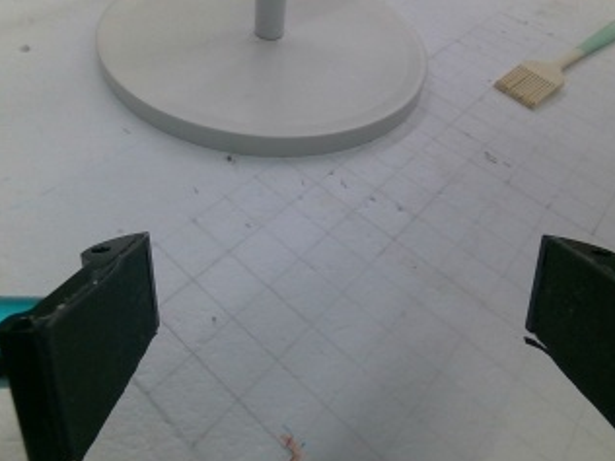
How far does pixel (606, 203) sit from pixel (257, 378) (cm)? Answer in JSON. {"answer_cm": 21}
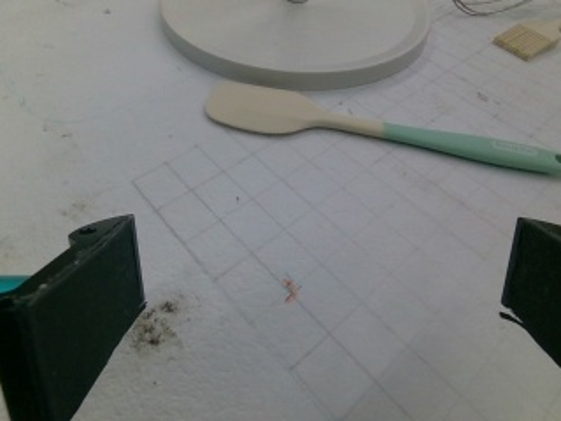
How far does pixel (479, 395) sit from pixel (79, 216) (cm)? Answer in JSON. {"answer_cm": 18}
